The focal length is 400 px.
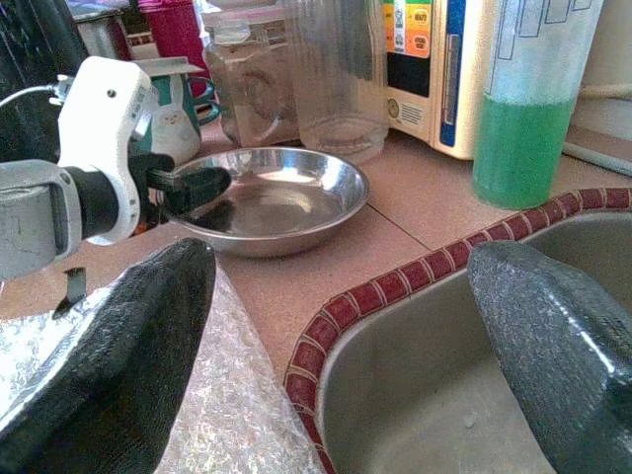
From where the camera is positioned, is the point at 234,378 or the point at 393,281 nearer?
the point at 234,378

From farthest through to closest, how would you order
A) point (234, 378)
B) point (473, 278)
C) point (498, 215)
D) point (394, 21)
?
point (394, 21), point (498, 215), point (234, 378), point (473, 278)

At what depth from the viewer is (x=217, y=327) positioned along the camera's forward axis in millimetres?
218

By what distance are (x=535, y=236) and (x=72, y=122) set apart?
336mm

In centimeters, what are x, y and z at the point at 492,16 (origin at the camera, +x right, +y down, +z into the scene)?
(12.5, -14.9, 27.6)

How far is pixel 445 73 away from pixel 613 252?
20.0 centimetres

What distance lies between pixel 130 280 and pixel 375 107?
36.3 centimetres

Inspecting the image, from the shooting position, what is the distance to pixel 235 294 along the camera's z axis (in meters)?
0.24

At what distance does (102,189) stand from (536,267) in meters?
0.24

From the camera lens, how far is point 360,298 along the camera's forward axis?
0.833 ft

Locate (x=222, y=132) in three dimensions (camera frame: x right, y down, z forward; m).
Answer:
(-0.119, -0.128, 0.523)

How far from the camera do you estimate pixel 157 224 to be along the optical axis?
0.980ft

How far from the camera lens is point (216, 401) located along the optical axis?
0.17m

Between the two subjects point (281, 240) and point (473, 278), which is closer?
point (473, 278)

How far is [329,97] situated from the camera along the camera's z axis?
398 mm

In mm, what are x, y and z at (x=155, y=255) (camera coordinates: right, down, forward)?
(-34, 5, 86)

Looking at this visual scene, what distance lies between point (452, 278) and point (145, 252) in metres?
0.24

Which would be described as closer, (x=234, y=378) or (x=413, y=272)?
(x=234, y=378)

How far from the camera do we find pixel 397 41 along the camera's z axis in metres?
0.37

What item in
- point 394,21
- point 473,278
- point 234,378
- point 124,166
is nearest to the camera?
point 473,278

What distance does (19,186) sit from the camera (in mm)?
202

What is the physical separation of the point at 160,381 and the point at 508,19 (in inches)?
11.42

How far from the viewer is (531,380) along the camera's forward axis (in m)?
0.07
